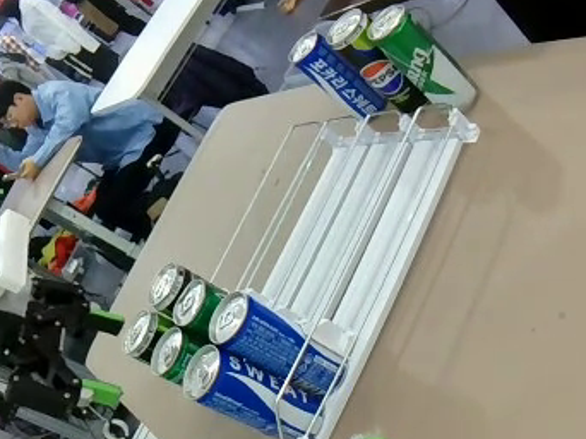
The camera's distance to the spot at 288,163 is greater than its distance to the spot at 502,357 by 44.3 cm.
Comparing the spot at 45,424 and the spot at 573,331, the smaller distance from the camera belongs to the spot at 573,331.
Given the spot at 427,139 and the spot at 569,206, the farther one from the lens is the spot at 427,139.
